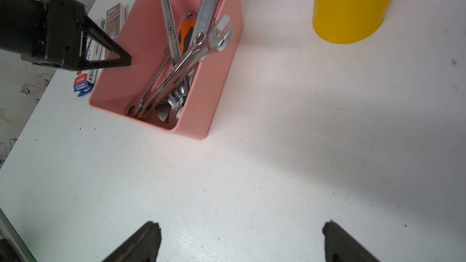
**hmm, the salmon-pink plastic storage box @ (121, 82)... left of my hand or right?**
For the salmon-pink plastic storage box @ (121, 82), it's left.

**Looking through the gripper camera, what's the vertical distance between the gripper's aim line and the salmon-pink plastic storage box @ (121, 82) (millimeters)?**
A correction of 27 mm up.

**What's the forward offset of the salmon-pink plastic storage box @ (121, 82) from the fingertips along the tool axis (millimeters)?**
The salmon-pink plastic storage box @ (121, 82): 221 mm.

